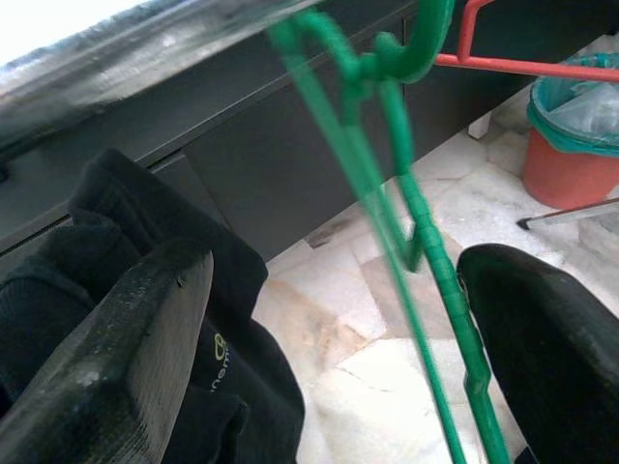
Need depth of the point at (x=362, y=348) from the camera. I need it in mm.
I'd say 830 millimetres.

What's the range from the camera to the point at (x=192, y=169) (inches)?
About 19.2 inches.

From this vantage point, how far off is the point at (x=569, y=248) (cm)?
The depth is 86.0 centimetres.

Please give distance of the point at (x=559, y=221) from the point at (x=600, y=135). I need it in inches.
Approximately 7.3 inches.

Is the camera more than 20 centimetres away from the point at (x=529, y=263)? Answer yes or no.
No.

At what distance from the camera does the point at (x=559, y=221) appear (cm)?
Looks like 81.6 centimetres.

